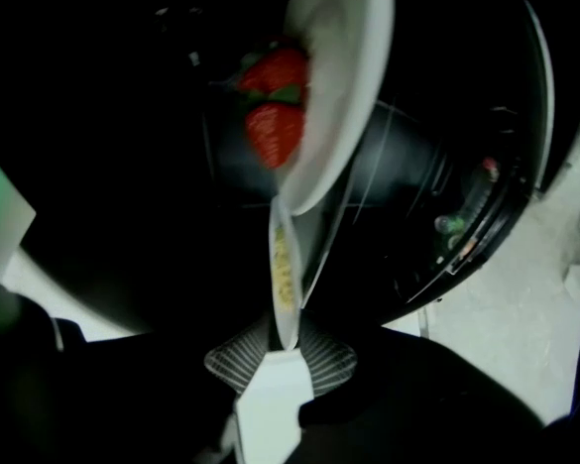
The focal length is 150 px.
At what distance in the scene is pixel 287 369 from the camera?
44.8 centimetres

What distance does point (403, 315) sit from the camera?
7.89 inches

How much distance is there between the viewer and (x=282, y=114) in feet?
0.199

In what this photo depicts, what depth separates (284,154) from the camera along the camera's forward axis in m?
0.073

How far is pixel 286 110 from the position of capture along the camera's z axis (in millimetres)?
60
